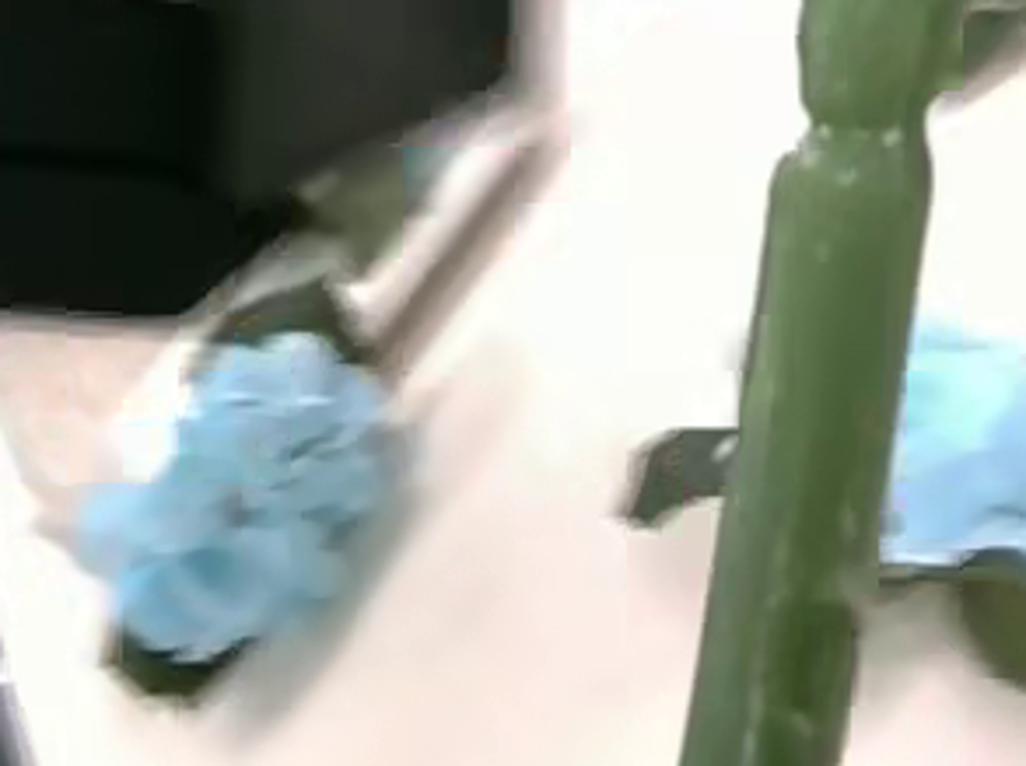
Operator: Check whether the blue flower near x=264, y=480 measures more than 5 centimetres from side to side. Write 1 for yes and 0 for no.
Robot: 1
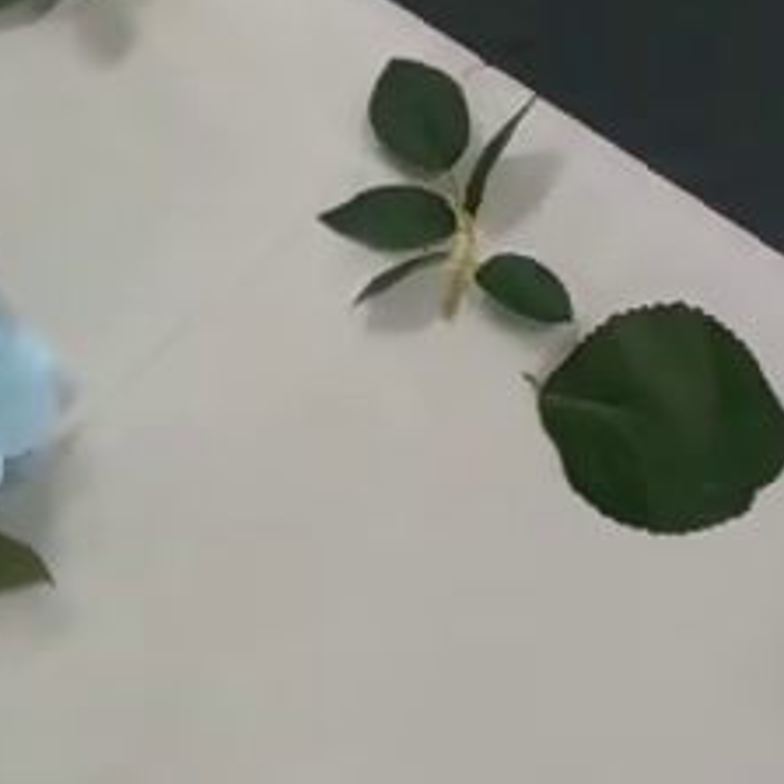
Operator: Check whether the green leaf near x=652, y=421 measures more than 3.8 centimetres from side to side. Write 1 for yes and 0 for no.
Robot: 1
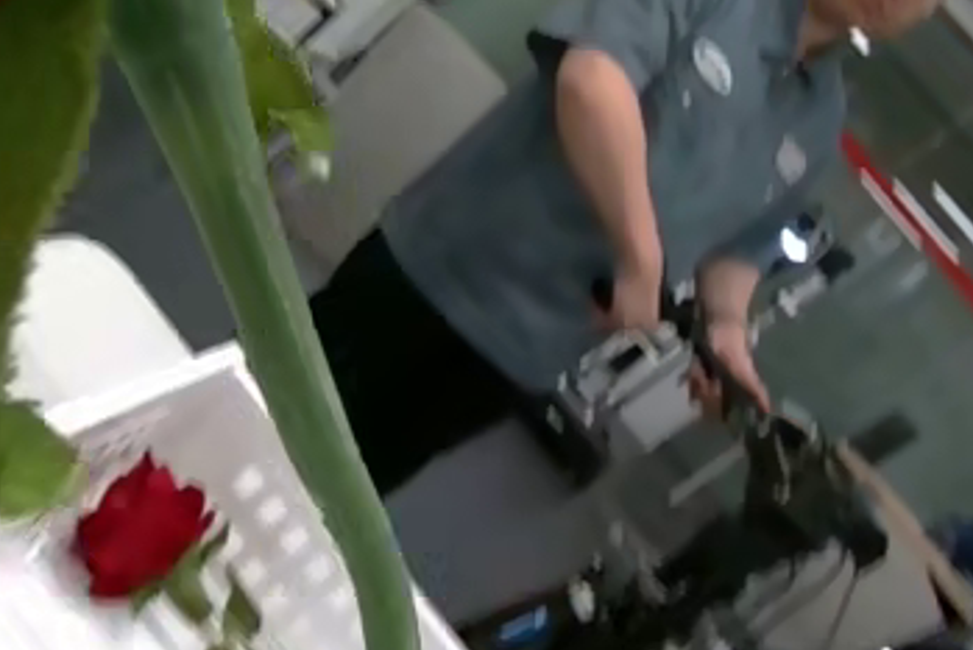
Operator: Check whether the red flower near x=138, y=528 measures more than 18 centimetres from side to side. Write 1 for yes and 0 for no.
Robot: 0
